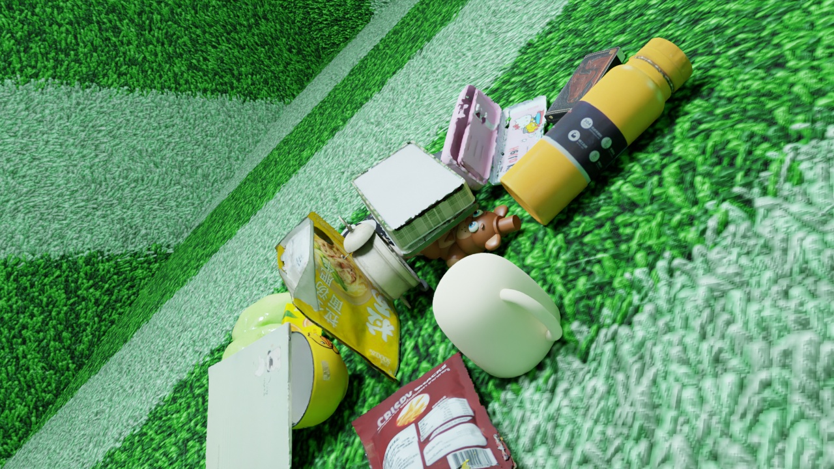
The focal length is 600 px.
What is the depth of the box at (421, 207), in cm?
79.1
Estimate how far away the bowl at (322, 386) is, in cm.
74.4
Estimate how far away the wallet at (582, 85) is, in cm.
83.4
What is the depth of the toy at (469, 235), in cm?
74.3
